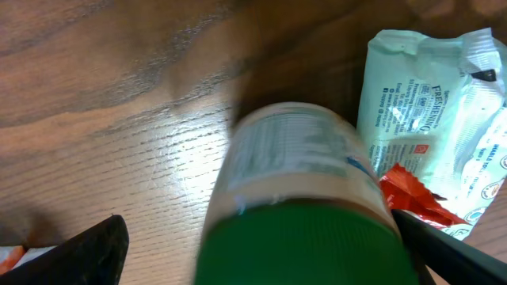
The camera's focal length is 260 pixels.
The left/right gap between the gripper fingers and the green-lidded jar at <305, 190> measures 1.5 cm to the right.
The side of the gripper that the white packet at <412, 87> is on is the right.
According to the wrist camera, the white packet at <412, 87> sits relative to the claw's center line at 4.8 cm up.
The along-axis distance from the fingertips to the white packet at <412, 87> works out to 3.1 cm.
Viewed through the wrist-mounted camera, the green-lidded jar at <305, 190> is displaced vertically from the gripper's boresight by 2.9 cm up.
